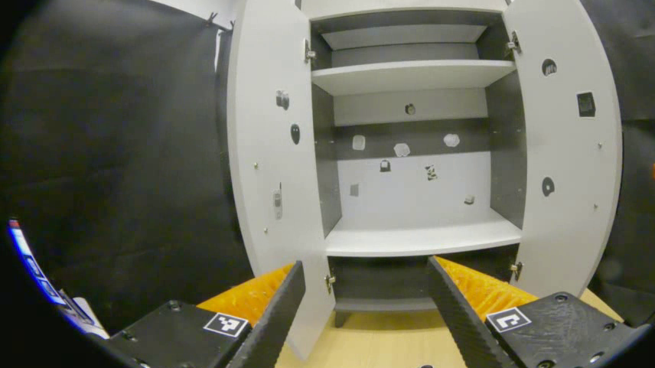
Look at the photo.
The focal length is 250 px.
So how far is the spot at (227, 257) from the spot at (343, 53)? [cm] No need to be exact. 109
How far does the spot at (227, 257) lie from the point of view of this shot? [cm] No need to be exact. 106
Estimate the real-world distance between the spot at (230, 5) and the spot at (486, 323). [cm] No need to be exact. 166
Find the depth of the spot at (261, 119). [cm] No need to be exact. 30
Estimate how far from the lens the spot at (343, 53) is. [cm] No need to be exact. 65
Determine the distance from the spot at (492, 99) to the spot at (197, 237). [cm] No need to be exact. 123
